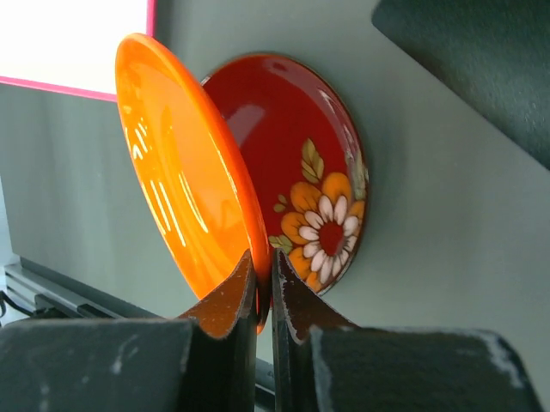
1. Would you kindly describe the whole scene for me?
A dark gripper is holding a glossy orange dish by its rim, tilted on its side above a grey surface. Behind it lies a dark red dish decorated with flowers and leaves. A white item with a pink edge is at the top left, and a dark, smooth object is at the top right.
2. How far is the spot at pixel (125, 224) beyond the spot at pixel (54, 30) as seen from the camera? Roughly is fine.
4 inches
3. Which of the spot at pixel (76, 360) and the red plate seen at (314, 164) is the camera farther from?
The red plate seen at (314, 164)
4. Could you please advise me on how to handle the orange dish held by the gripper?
Please keep a steady, gentle grip on its rim and lower it slowly so that it doesn't slip or knock against anything.
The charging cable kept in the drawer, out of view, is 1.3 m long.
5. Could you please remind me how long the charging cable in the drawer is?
The charging cable in the drawer is 1.3 m long.
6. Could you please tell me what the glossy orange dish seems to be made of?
Glazed ceramic or glossy plastic
